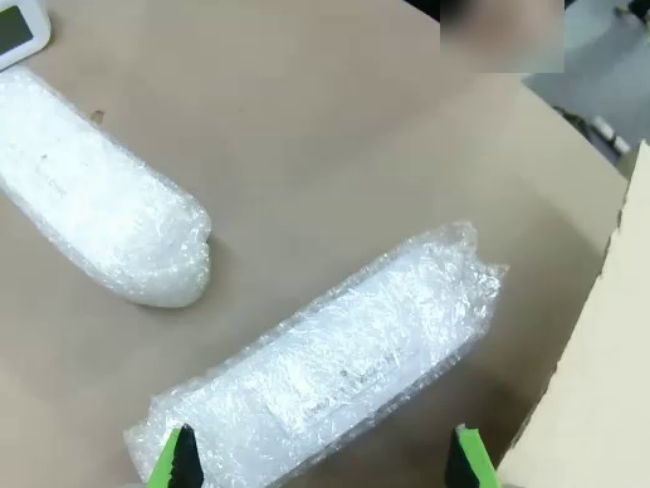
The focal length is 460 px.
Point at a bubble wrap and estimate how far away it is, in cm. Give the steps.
Location: (337, 366)
Endpoints: (289, 318), (359, 431)
Size in the image = sqrt((359 - 289)**2 + (431 - 318)**2) = 133 px
Actual size ~ 5.4 cm
Distance from the camera = focal length * actual size / size in the image = 460 * 5.4 / 133 = 18.7 cm
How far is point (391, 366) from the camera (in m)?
0.18
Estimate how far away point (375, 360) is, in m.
0.18
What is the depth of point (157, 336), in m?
0.25
